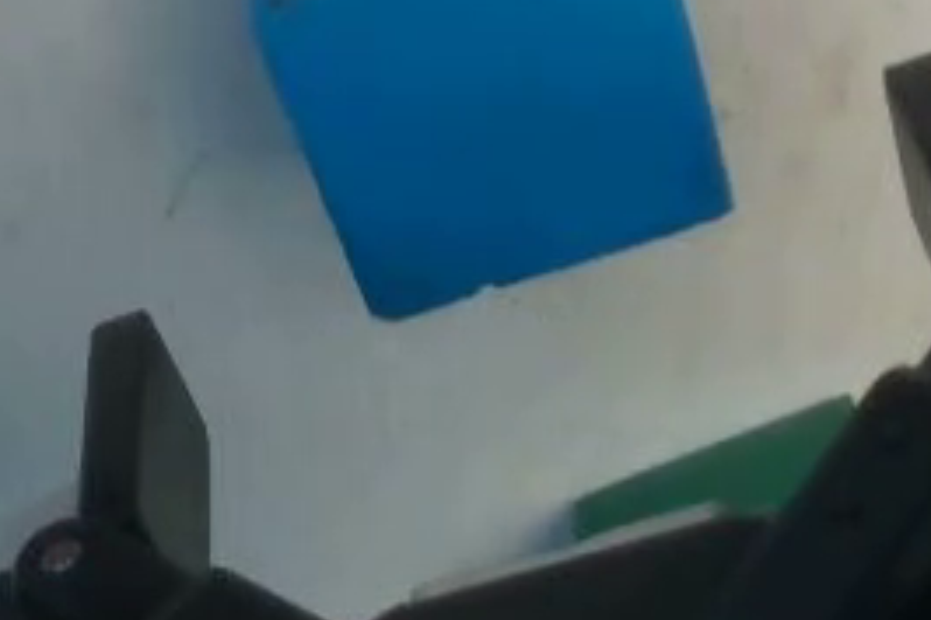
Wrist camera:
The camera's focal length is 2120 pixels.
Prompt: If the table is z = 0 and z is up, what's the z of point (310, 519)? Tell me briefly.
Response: Its height is 0.0cm.

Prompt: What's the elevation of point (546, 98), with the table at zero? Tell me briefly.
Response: It's 5.3cm up.

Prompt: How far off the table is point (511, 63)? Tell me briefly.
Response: It's 5.3cm up.

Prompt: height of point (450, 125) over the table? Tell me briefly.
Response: It's 5.2cm up.

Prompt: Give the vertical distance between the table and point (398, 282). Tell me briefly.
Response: It's 5.2cm up.

